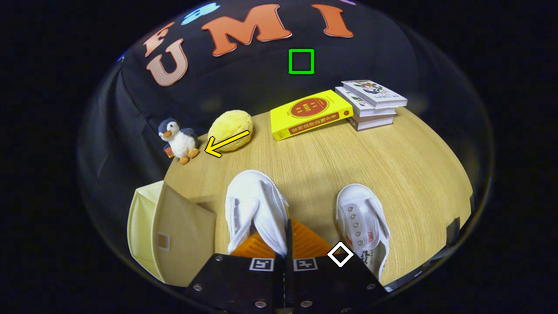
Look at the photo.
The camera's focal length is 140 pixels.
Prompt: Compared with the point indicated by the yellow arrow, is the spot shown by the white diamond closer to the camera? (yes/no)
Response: Yes

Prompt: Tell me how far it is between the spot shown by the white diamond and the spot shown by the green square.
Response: 0.648 metres

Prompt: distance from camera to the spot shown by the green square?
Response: 0.432 metres

